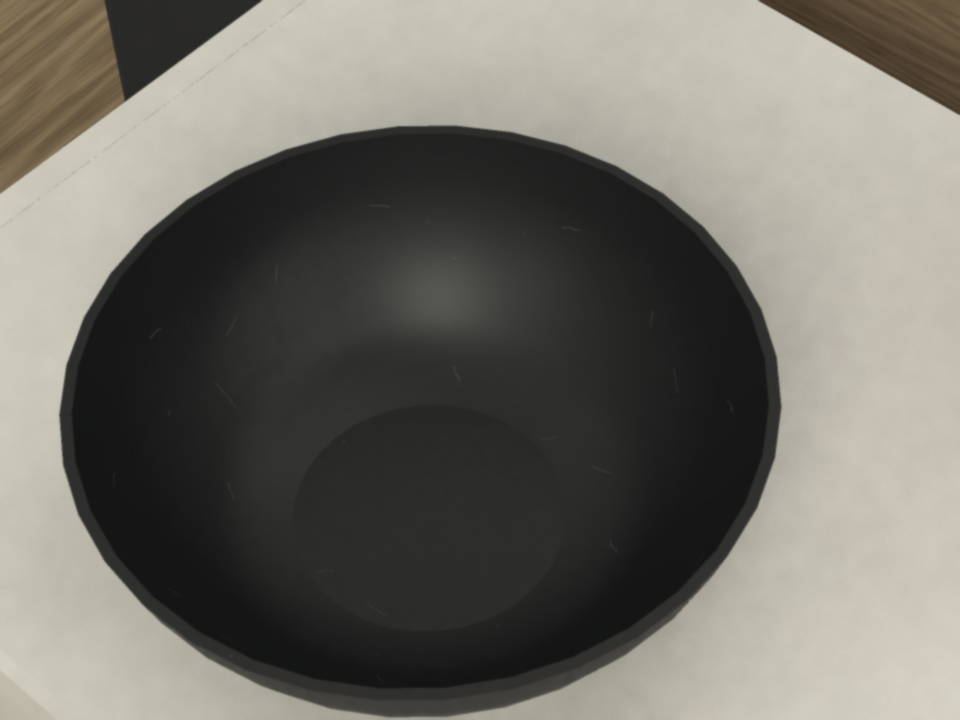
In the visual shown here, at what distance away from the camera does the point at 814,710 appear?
577mm

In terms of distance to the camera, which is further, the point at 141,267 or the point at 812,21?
the point at 812,21

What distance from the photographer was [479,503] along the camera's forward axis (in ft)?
2.010

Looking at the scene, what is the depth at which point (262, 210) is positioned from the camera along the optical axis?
0.619m

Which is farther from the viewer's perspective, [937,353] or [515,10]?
[515,10]

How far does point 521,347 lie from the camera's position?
0.634 meters

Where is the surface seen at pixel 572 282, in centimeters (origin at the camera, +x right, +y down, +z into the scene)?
(2.5, -2.1, 62.7)

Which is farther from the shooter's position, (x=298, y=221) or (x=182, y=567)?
(x=298, y=221)

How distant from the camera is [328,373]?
0.634 meters

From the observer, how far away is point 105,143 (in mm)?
701

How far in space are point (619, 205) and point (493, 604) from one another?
110 mm

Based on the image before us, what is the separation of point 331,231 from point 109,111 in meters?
0.985

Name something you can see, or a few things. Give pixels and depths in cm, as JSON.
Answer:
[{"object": "bowl", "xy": [420, 418], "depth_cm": 63.0}]

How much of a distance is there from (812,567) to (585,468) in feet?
0.213

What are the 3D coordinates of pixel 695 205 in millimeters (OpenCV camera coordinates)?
(63, -45, 681)

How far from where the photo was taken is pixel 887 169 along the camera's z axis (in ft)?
2.257

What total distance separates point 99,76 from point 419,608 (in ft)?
3.351

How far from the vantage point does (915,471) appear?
62.1 centimetres
